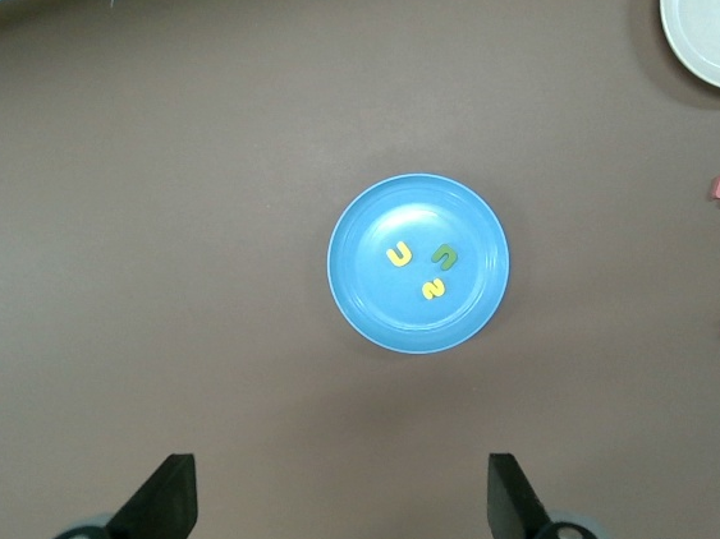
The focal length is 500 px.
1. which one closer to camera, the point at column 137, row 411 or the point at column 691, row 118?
the point at column 691, row 118
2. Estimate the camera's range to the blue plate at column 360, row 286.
about 56.1cm
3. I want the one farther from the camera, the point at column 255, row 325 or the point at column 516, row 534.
the point at column 255, row 325
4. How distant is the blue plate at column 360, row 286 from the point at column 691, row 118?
about 40.5cm
